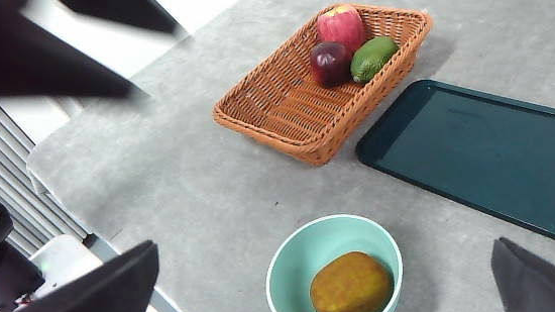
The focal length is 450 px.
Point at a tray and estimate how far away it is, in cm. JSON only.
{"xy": [542, 168], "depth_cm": 47.1}
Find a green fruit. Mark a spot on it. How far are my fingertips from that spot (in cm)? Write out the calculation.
Where the fingertips would meet: at (328, 253), depth ~ 12.3 cm
Green fruit: at (371, 57), depth ~ 59.8 cm
Forward = object depth - fingertip depth = 59.8 - 12.3 = 47.5 cm
Right of the fingertips ~ 6.1 cm
Down from the fingertips ~ -14.4 cm
Total distance = sqrt(forward**2 + right**2 + down**2) = sqrt(47.5**2 + 6.1**2 + (-14.4)**2) = 50.0 cm
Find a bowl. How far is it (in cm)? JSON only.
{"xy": [329, 236], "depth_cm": 44.5}
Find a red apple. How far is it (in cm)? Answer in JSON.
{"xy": [340, 24], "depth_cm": 65.1}
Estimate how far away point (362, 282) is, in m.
0.39
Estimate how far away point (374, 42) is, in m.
0.61
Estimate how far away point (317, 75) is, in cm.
63.1
